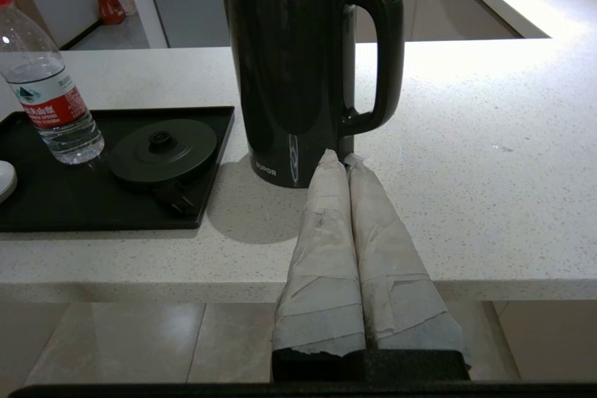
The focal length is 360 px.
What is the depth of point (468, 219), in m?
0.39
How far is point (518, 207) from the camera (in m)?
0.40
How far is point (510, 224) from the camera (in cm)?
38.1
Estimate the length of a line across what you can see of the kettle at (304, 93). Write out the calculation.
Actual size ≈ 16.3 cm
Edge pixels: (240, 93), (399, 93)
Apparent size = 399 − 240 = 159 px
